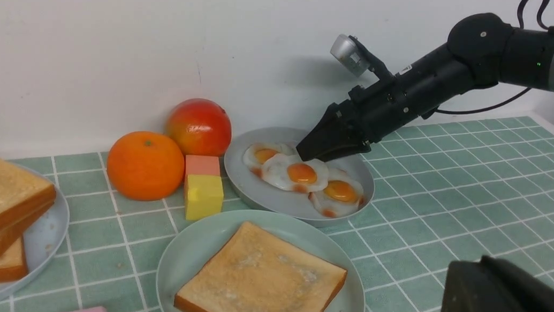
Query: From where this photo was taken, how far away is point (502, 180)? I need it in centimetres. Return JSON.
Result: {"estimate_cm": 75.2}
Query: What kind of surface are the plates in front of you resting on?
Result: A green tiled countertop
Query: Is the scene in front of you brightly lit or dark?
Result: The scene is brightly and evenly lit.
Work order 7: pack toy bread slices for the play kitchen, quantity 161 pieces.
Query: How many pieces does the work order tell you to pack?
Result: The work order says to pack 161 pieces.
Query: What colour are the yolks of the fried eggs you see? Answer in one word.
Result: Orange
